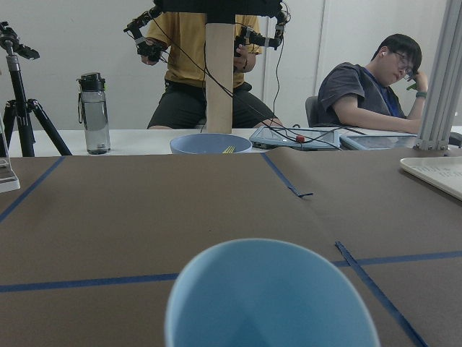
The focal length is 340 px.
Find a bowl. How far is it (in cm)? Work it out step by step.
Pixel: (196, 144)
Endpoints: (170, 143), (251, 143)
Span in the image = 251 - 170 = 81 px
True span ≈ 19.8 cm
Distance from the camera = focal length * true span / span in the image = 340 * 19.8 / 81 = 83.1 cm
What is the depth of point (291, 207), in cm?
47.4
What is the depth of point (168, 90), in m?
1.653
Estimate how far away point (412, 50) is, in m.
1.554
